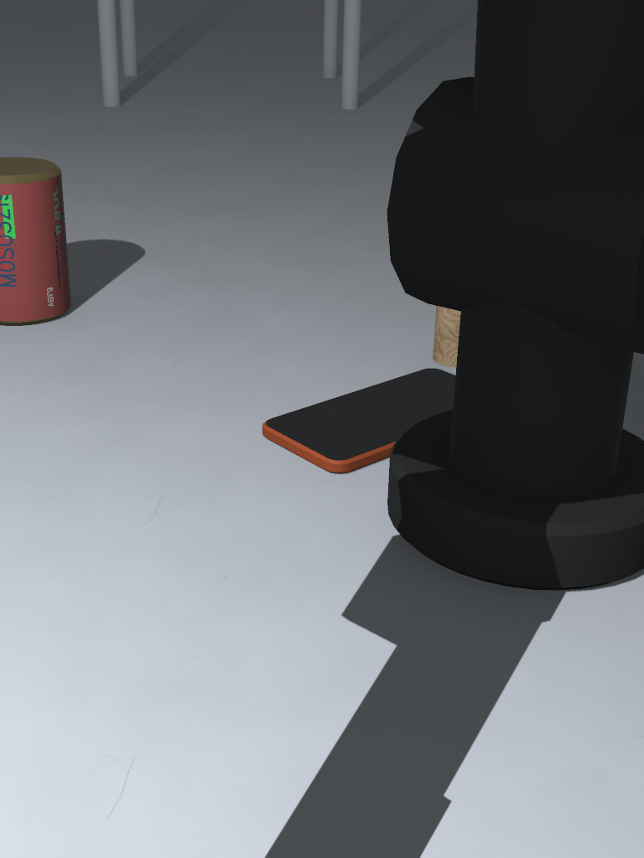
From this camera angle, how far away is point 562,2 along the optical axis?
42.1cm

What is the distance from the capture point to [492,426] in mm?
509

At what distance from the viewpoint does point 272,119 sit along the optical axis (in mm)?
1672

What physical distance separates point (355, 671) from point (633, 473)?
0.18m

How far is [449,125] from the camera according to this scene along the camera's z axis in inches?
18.73

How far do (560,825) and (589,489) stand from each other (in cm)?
18.6

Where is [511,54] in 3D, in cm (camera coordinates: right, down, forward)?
(7.6, -15.0, 44.1)

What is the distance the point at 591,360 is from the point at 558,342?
18mm

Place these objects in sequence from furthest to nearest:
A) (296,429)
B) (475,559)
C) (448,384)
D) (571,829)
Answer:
(448,384)
(296,429)
(475,559)
(571,829)

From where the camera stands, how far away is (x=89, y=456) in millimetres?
619

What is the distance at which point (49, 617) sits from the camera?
47.6cm

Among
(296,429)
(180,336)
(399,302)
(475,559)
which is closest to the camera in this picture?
(475,559)

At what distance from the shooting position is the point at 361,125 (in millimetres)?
1642

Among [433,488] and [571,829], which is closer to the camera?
[571,829]

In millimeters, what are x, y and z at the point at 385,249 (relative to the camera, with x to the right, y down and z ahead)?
(59, -167, 1024)

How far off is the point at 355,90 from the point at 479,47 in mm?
1359

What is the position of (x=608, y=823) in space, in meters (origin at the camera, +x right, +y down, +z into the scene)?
(0.097, 0.134, 0.374)

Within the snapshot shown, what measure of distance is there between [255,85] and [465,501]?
5.392 feet

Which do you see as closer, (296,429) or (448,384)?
(296,429)

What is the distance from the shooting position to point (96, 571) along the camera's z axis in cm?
51.0

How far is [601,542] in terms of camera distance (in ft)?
1.62

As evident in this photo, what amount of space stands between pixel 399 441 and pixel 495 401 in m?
0.07

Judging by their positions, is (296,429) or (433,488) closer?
(433,488)
